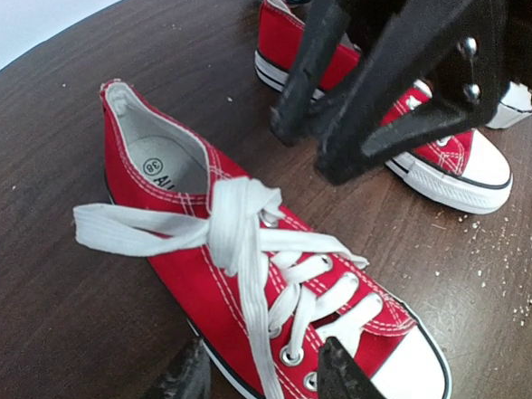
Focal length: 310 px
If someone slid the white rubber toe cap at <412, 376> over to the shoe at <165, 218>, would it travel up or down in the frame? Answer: up
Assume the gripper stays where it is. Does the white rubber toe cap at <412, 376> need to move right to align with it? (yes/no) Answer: no
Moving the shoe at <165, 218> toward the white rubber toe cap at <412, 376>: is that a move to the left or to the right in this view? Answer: right
